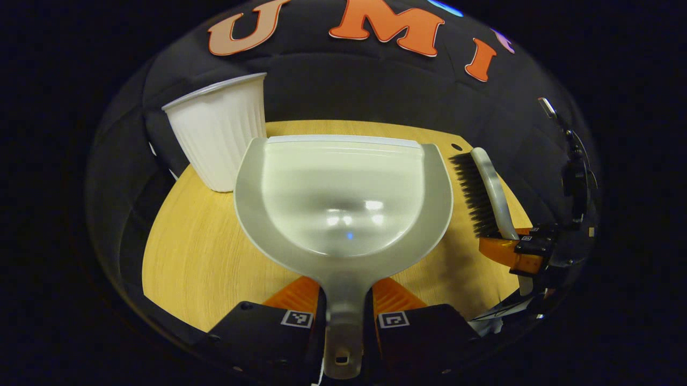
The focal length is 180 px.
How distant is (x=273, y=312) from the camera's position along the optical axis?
0.061m

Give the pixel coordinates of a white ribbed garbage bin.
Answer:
(220, 128)

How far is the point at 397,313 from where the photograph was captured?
6.4 centimetres

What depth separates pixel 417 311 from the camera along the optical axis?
0.204ft

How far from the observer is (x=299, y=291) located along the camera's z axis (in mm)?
92

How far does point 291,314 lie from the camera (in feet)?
0.204

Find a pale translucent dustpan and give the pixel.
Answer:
[343,203]

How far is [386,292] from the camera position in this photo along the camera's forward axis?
0.092 m

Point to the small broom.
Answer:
[485, 193]

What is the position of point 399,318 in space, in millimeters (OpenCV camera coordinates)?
(28, 70, 59)

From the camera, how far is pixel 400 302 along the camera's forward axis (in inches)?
3.11

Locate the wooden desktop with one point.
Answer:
[204, 257]

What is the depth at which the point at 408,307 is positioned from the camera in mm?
72
